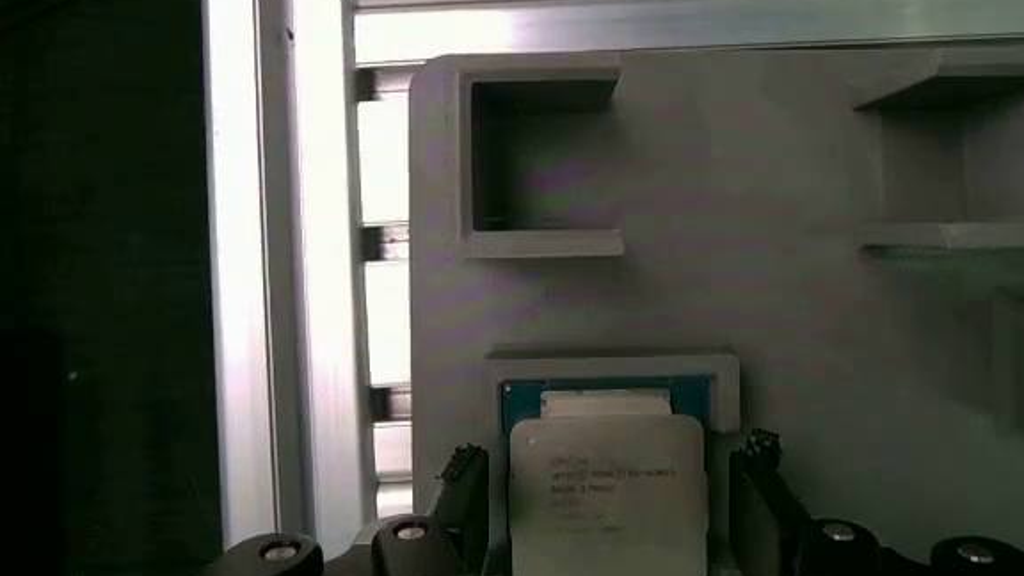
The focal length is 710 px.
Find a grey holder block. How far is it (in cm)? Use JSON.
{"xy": [992, 143], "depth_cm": 15.9}
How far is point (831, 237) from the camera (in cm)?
17.1
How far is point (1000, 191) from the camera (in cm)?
15.7
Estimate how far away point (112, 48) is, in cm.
100.0
